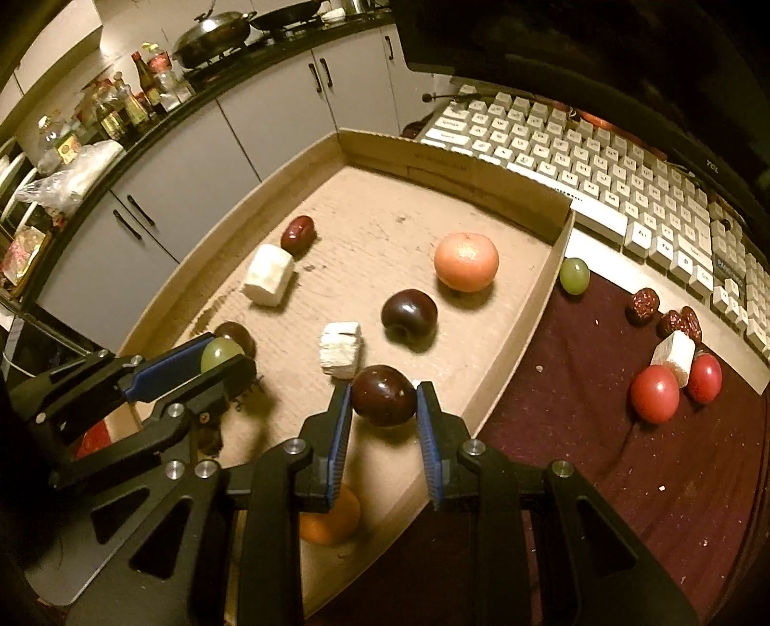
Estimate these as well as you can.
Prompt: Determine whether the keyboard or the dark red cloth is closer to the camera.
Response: the dark red cloth

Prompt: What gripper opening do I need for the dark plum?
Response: approx. 27mm

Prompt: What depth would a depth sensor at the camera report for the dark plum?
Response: approx. 107mm

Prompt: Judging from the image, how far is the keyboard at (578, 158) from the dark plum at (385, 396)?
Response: approx. 236mm

